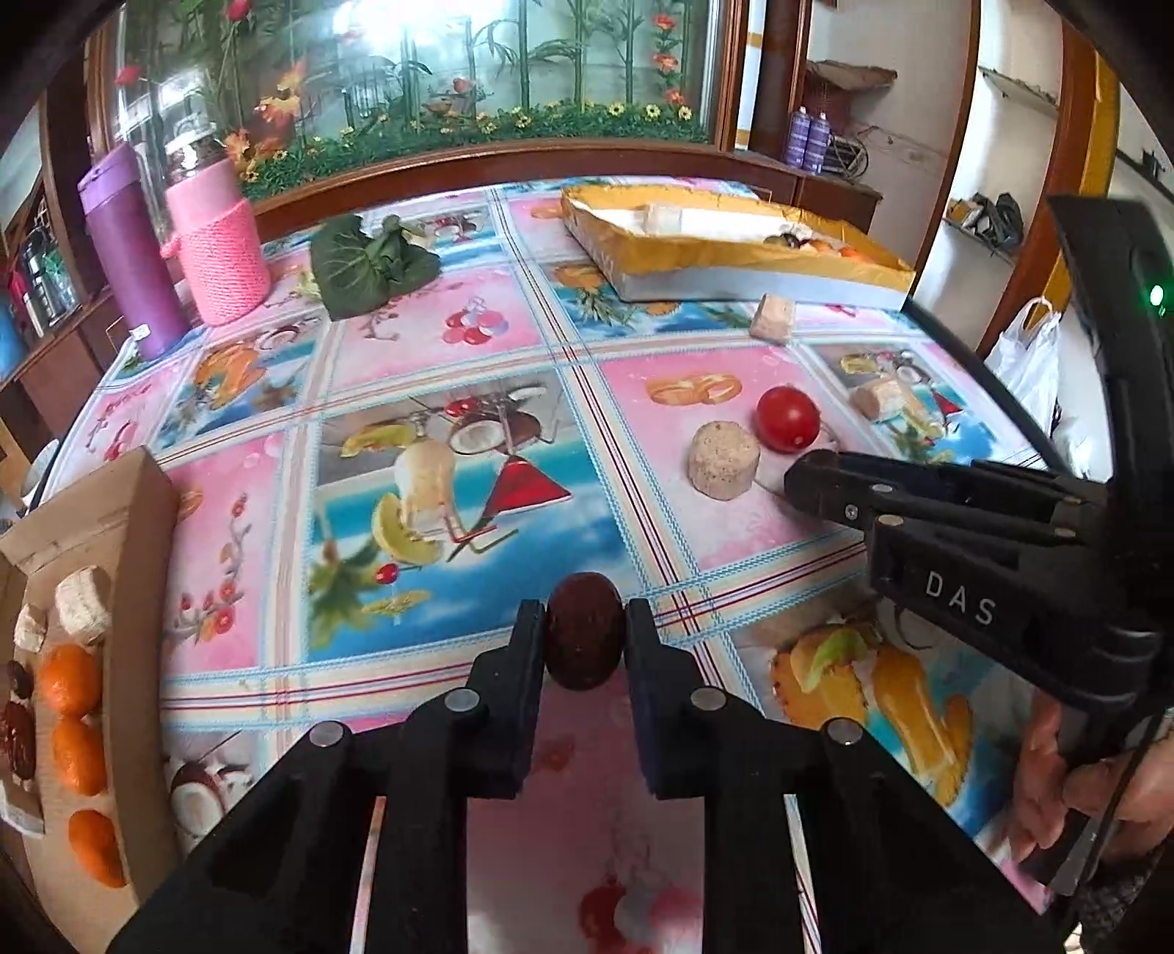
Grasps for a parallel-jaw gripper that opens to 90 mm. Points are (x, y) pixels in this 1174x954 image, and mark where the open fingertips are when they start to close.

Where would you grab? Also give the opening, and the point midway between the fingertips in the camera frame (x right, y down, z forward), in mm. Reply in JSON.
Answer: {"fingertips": [[663, 448], [776, 492]], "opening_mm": 51, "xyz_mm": [56, -10, 181]}

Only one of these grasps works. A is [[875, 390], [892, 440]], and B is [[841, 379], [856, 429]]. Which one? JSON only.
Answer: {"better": "A", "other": "slips"}

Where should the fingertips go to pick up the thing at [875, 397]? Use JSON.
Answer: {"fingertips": [[839, 385], [909, 432]]}

